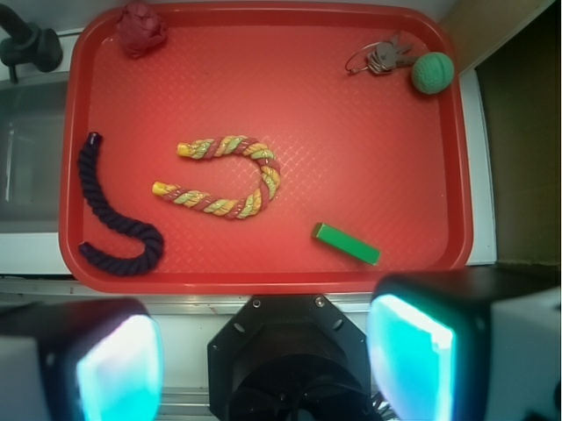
Dragging the red tray located at 370,149 to the left in the image: away from the centre or toward the centre?
Toward the centre

Which way should a virtual pan shift the view, right or left, so that the red tray located at 370,149 drifts toward the edge?
Left

For someone looking through this camera's viewfinder, is the green ball located at 434,69 on their left or right?
Right

